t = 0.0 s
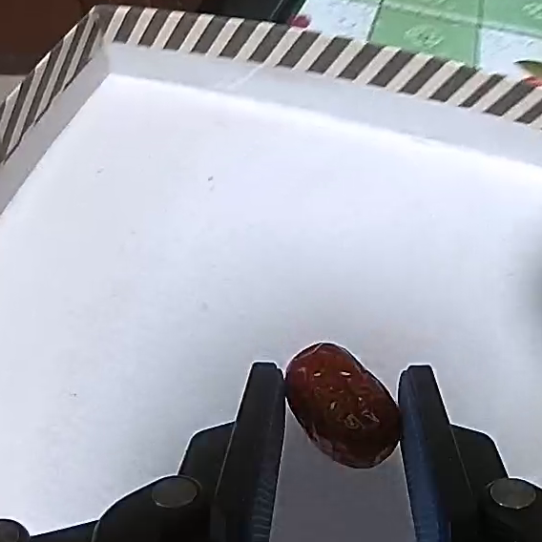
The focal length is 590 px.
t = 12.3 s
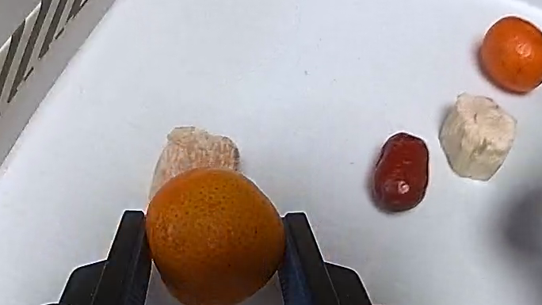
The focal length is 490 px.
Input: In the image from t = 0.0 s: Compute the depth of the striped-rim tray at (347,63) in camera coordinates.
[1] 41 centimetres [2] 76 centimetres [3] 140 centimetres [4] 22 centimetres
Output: [4]
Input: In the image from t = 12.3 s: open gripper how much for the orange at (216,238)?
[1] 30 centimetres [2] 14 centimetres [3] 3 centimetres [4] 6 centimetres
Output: [3]
